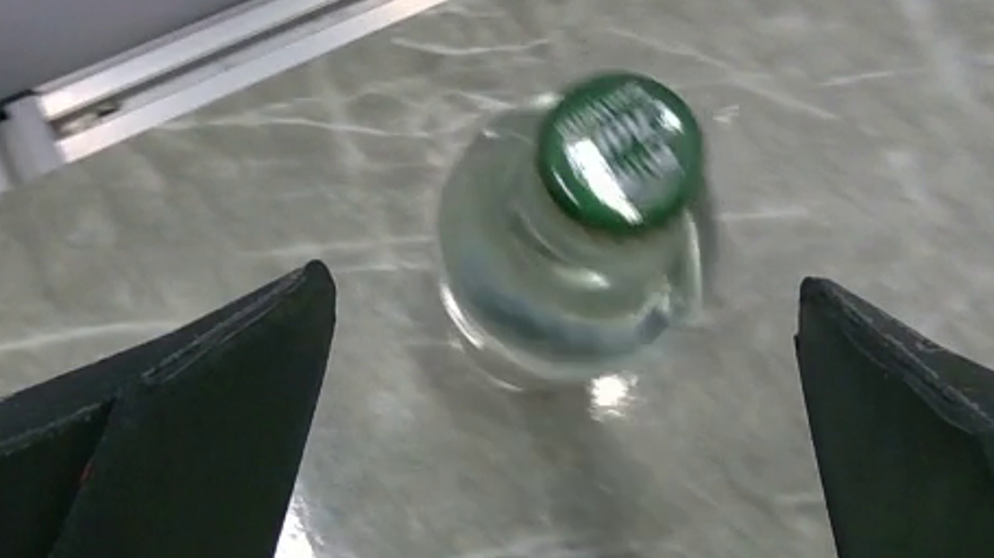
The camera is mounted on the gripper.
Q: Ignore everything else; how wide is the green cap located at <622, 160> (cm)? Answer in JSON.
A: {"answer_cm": 2.6}
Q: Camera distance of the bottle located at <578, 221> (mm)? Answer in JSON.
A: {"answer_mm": 133}
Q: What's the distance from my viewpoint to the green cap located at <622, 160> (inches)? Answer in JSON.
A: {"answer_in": 5.1}
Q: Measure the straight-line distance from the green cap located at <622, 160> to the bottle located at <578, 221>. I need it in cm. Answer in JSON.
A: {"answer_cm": 1.2}
